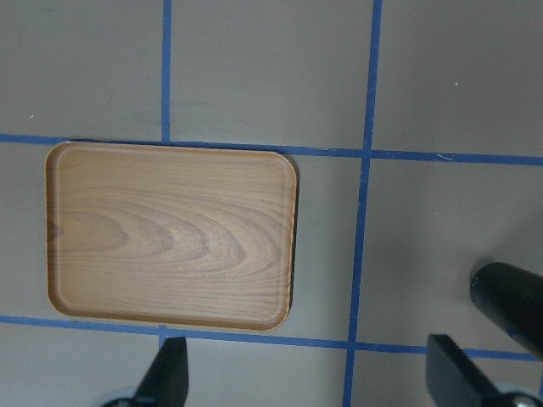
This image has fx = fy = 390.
1. What depth does the camera see the surface at (170, 288) at (cm)? Answer in JSON.
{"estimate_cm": 50.3}
2. What depth does the camera see the surface at (43, 187) at (cm)? Answer in JSON.
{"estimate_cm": 49.8}
3. What depth does the camera see the surface at (209, 197) at (cm)? Answer in JSON.
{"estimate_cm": 48.6}
4. What depth does the camera see the surface at (283, 58) at (cm)? Answer in JSON.
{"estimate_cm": 46.2}
5. What depth does the camera see the surface at (8, 198) at (cm)? Answer in JSON.
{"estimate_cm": 50.3}
6. What depth does the camera see the surface at (140, 217) at (cm)? Answer in JSON.
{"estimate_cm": 49.5}
7. What's the camera's distance to the surface at (36, 281) (cm)? Answer in JSON.
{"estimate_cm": 51.4}
8. Calculate the distance from the surface at (140, 217) to the surface at (43, 187). In cm, please. Answer in JSON.
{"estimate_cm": 13.0}
